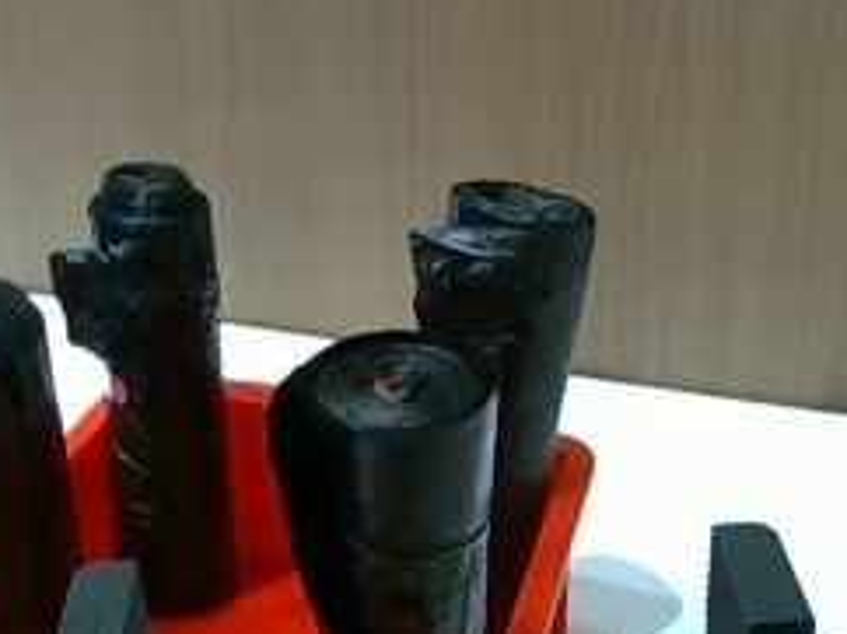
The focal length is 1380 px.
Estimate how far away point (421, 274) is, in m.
0.423
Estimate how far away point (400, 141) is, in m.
0.638
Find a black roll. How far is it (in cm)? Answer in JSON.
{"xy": [134, 292], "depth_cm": 44.1}
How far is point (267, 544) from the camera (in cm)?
51.1
